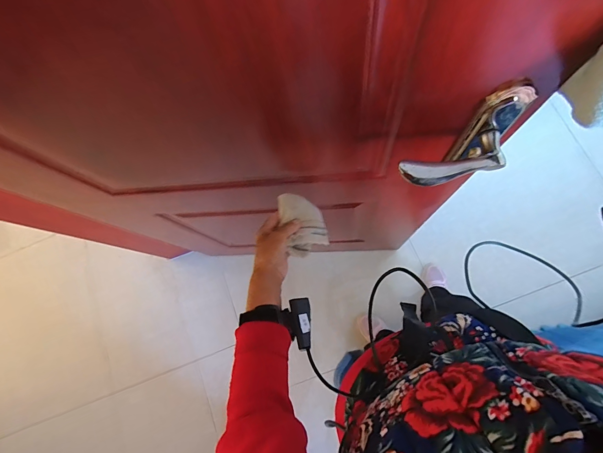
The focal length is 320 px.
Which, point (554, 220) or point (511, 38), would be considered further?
point (554, 220)

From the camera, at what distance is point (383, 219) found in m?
1.29

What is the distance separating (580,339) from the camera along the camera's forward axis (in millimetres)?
1003

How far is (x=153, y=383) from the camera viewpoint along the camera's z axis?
1.38 meters

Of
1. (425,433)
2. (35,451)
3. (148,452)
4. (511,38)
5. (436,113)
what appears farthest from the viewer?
(148,452)

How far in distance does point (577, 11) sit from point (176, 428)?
1691mm

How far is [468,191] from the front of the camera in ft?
4.48

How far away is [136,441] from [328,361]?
0.89 m

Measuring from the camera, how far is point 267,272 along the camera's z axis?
0.47m

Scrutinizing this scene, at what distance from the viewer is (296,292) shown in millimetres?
1639

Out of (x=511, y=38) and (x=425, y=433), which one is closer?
(x=425, y=433)

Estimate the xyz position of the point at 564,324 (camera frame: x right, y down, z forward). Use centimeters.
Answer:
(97.1, 36.3, 119.5)

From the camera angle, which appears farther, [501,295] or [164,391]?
[164,391]

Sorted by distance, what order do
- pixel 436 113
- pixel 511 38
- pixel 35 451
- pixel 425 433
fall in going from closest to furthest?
pixel 425 433 < pixel 511 38 < pixel 436 113 < pixel 35 451

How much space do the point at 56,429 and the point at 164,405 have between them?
1.227ft

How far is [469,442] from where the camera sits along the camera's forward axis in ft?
0.64

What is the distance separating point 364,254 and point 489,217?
0.55 m

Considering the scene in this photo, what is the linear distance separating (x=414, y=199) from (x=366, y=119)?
907 millimetres

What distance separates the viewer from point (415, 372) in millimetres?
292

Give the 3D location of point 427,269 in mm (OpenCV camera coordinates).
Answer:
(504, 173, 1292)

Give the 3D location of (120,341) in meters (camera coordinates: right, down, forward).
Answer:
(-0.805, 0.511, 1.442)

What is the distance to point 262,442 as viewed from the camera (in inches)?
10.95

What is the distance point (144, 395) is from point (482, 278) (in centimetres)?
144.5
